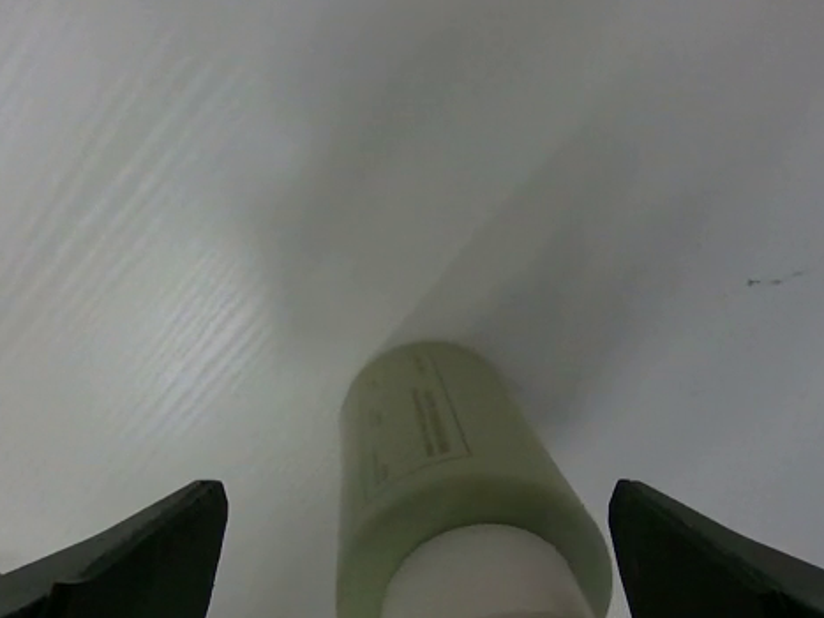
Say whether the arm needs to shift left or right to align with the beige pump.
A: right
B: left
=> A
